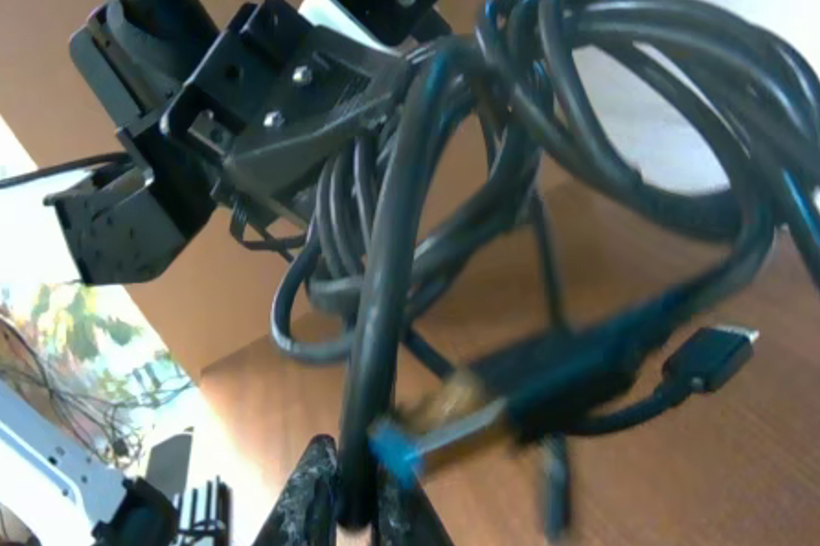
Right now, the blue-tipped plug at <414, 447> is 14 mm from the gripper tips.
